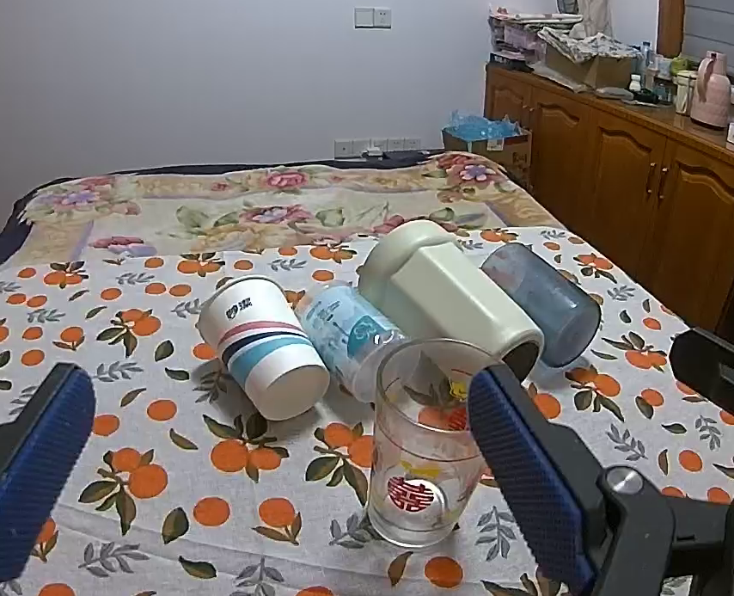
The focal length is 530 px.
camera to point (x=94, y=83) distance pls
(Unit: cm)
Around 186.2 centimetres.
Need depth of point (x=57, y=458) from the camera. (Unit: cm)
I'd say 8.8 centimetres.
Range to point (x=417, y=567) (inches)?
I'd say 10.3 inches.
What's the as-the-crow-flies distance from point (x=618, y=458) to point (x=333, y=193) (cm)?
Looks like 117.6 centimetres.
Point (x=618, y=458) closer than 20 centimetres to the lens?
no
